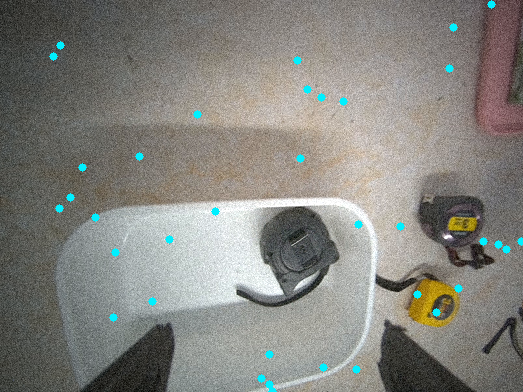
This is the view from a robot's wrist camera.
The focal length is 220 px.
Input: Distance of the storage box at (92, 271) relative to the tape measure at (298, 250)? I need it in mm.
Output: Approximately 167 mm
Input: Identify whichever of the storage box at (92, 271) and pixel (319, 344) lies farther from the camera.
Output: Pixel (319, 344)
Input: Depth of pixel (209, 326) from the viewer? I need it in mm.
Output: Approximately 232 mm
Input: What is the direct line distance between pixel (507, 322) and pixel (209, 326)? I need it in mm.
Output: Approximately 482 mm
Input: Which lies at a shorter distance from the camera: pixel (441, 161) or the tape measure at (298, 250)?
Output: The tape measure at (298, 250)
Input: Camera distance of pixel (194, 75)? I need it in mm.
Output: Approximately 202 mm
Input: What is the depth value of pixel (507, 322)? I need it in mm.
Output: Approximately 338 mm
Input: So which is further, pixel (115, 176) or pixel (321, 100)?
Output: Pixel (321, 100)
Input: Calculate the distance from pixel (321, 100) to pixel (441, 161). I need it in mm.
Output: Approximately 178 mm
